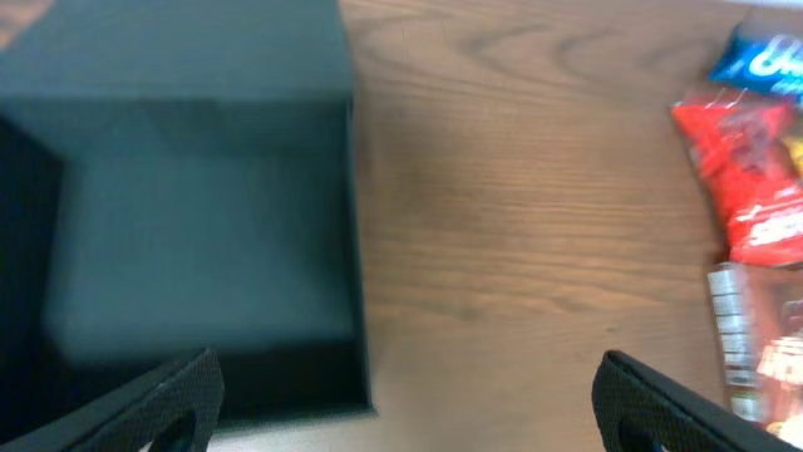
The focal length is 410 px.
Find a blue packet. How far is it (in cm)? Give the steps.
Position in the image: (759, 67)
Edge pixels: (755, 91), (773, 33)
Span in the image = √((773 - 755)² + (91 - 33)²) = 61 px
Real span ≈ 5.7 cm
Distance = focal length × real span / span in the image = 410 × 5.7 / 61 = 38.3 cm
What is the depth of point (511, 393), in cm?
29.2
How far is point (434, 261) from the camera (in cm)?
30.8
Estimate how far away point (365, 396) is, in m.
0.27
